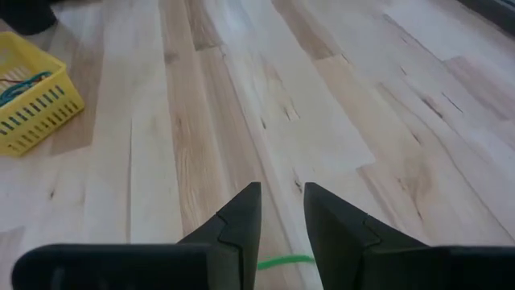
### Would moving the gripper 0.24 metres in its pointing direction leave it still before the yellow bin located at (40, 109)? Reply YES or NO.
NO

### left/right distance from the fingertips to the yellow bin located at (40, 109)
9 inches left

